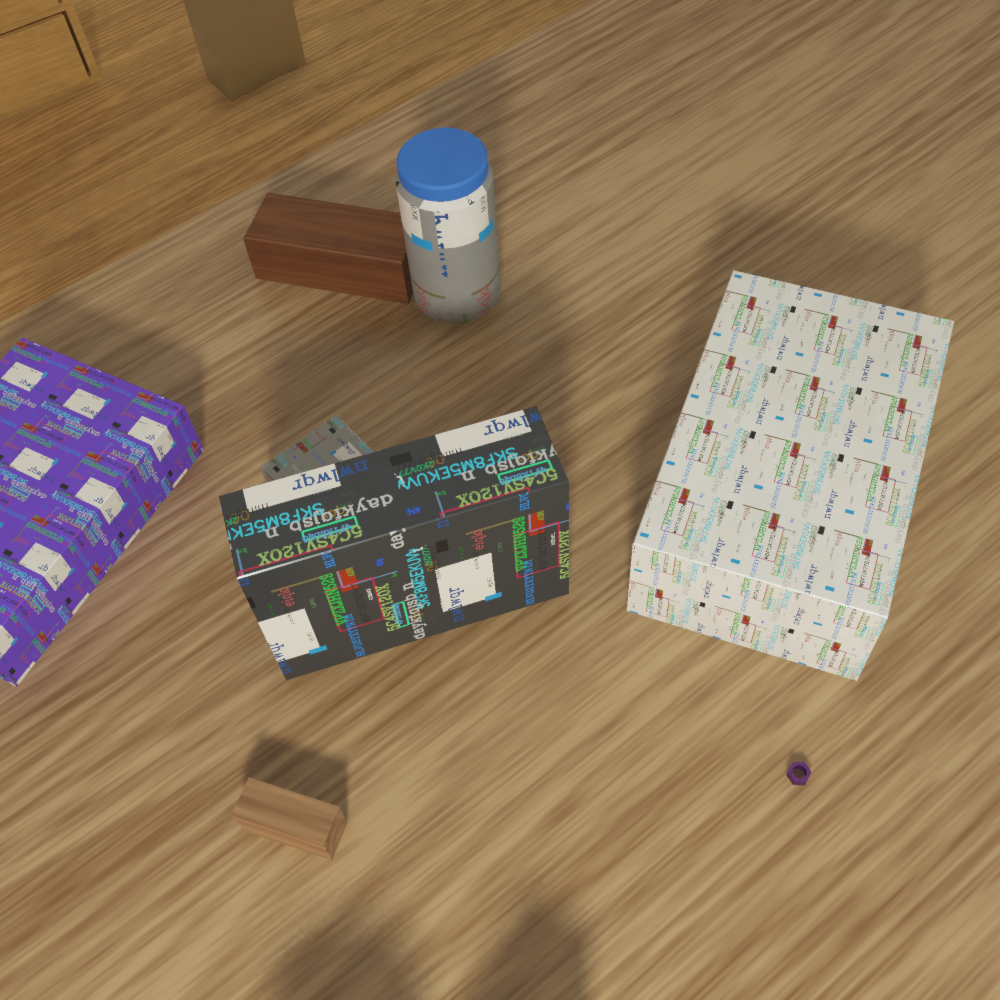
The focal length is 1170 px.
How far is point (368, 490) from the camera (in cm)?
70.3
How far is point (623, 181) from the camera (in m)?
1.04
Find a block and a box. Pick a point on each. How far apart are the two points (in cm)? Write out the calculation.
Block: pixel (290, 818), depth ≈ 70.9 cm
Box: pixel (403, 541), depth ≈ 69.7 cm
Offset across the image ≈ 18.2 cm
Depth offset = 70.9 − 69.7 = 1.2 cm
Total distance = √(offset across the image² + depth offset²) = √(18.2² + 1.2²) = 18.2 cm
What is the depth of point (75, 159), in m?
2.17
